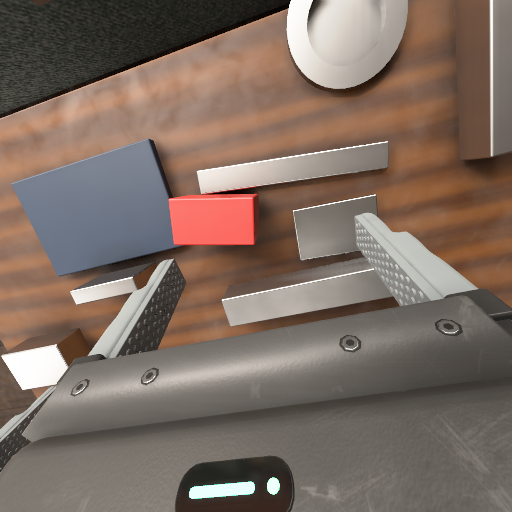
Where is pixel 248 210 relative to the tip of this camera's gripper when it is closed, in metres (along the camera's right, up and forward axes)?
(-0.011, 0.039, 0.073)

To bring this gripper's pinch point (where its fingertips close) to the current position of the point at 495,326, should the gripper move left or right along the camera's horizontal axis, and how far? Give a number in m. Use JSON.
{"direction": "right", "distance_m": 0.045}

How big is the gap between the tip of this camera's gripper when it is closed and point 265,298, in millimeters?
127

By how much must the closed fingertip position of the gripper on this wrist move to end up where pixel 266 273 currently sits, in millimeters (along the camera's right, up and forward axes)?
(8, -24, 153)

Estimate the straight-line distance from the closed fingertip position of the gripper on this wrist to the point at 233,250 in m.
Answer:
0.152

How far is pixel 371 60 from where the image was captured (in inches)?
8.88

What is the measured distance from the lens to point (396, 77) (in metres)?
0.236

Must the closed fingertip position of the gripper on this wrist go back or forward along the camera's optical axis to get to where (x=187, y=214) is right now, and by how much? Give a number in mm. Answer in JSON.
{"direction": "forward", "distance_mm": 79}

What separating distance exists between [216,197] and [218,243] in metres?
0.043

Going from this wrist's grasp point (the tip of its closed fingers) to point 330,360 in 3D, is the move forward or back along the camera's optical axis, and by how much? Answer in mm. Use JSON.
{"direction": "back", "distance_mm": 99}

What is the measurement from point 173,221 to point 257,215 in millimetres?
86

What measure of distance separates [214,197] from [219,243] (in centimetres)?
4.3

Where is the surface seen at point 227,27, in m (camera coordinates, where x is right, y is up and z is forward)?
(-0.078, 0.624, 0.673)

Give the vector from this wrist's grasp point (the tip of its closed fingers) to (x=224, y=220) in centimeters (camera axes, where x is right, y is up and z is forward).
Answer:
(-3.4, 3.1, 7.7)

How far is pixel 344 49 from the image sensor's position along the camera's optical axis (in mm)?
233

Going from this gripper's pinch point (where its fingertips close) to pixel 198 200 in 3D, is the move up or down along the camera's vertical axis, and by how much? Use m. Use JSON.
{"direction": "up", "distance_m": 0.048}

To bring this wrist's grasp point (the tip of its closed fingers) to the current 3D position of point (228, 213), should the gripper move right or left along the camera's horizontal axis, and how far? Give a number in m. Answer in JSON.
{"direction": "left", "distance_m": 0.030}

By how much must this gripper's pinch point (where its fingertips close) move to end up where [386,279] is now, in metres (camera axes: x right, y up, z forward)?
(0.053, -0.013, -0.043)

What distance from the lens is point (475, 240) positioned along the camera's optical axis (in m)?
0.273

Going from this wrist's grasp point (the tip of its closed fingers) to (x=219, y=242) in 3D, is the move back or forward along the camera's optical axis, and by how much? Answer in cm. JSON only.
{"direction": "forward", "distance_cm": 8.4}
